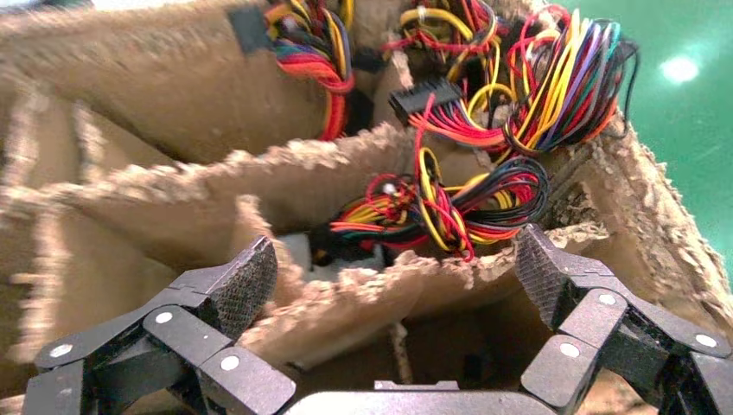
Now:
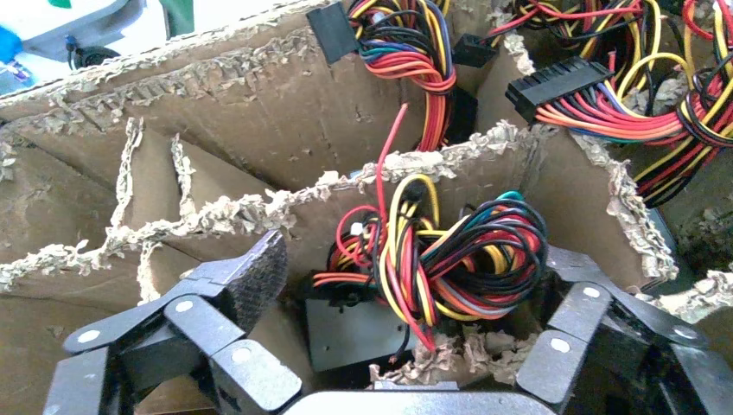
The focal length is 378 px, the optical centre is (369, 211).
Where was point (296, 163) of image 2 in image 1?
[205, 142]
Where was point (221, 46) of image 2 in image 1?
[138, 23]
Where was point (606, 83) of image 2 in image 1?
[460, 101]
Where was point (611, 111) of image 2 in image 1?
[462, 123]
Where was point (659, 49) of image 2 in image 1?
[497, 81]
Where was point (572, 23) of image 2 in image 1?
[445, 51]
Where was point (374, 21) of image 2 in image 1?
[285, 24]
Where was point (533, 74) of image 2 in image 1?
[410, 88]
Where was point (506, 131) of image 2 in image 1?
[387, 131]
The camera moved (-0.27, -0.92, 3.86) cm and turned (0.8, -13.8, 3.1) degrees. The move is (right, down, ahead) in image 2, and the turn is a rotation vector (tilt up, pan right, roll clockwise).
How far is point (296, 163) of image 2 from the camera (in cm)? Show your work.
In image 1: (205, 142)
Lens distortion: small
With the camera's turn undone = (205, 142) rotated by (-0.8, 13.8, -3.1) degrees = (302, 158)
Shift in x = 302 − 296 = 6 px, too small to triangulate
Depth by eye ≈ 29.8 cm
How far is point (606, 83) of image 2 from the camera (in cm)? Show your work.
In image 1: (460, 101)
Lens distortion: small
With the camera's turn undone = (460, 101) rotated by (-0.8, 13.8, -3.1) degrees = (557, 89)
Shift in x = 557 − 606 = -49 px
Pixels from centre = 557 − 369 = 188 px
Depth = (focal length × move right − pixels from centre × move ahead) ÷ shift = (378 × (-0.27) − 188 × 3.86) ÷ (-49) = (-102.06 − 725.68) ÷ (-49) = -827.74 ÷ (-49) = 16.9 cm
